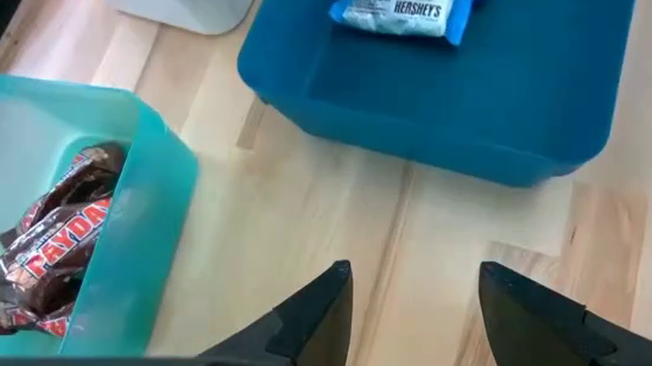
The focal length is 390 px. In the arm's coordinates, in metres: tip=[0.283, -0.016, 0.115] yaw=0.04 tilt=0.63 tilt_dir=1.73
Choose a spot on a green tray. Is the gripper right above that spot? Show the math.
Green tray: pixel (154, 171)
Going straight down, the gripper lands at: (417, 299)
Offset right in the picture ≈ -0.144 m
Offset up in the picture ≈ 0.068 m
Picture right, in the arm's axes = (cos(yaw), sin(yaw)) = (cos(0.04), sin(0.04)) = (0.999, 0.040)
Picture up, in the arm's axes = (-sin(yaw), cos(yaw)) = (-0.040, 0.999)
Move = offset right × picture right + offset up × picture up = -0.144 × (0.999, 0.040) + 0.068 × (-0.040, 0.999) = (-0.147, 0.062) m
New position = tip + move = (0.283, -0.016) + (-0.147, 0.062) = (0.136, 0.046) m
Length of the move = √((-0.147)² + 0.062²) = 0.160 m
Lined up (within 0.02 m)? 0.160 ≥ 0.02, so no
